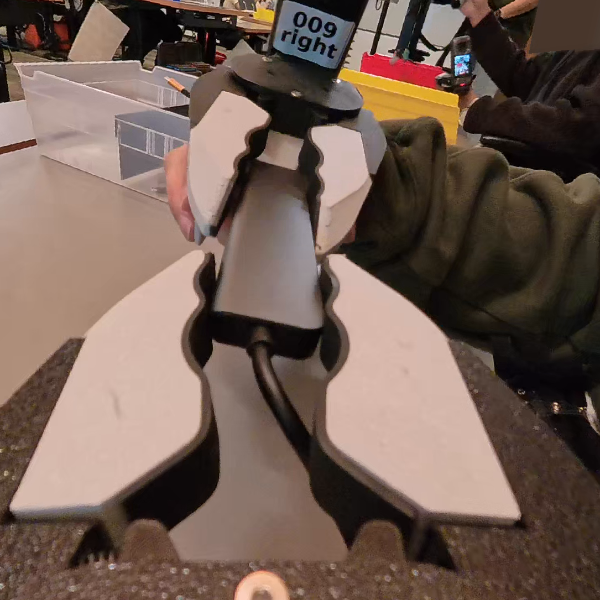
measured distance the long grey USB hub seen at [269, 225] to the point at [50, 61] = 558 cm
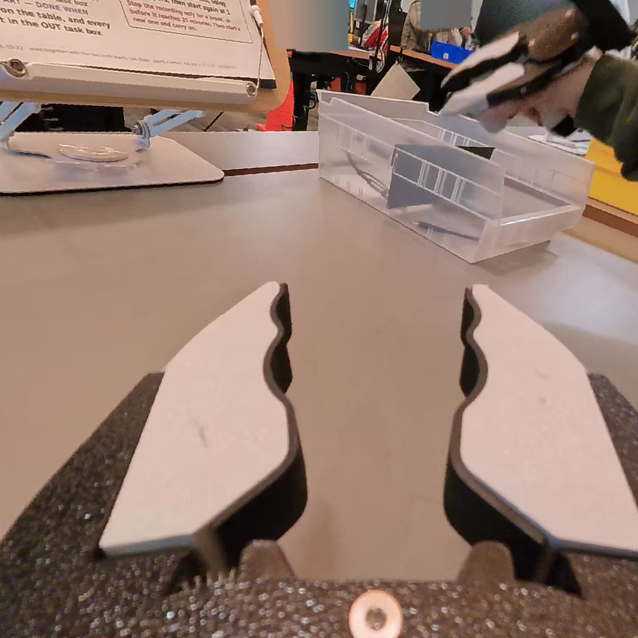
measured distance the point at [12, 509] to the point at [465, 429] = 18 cm
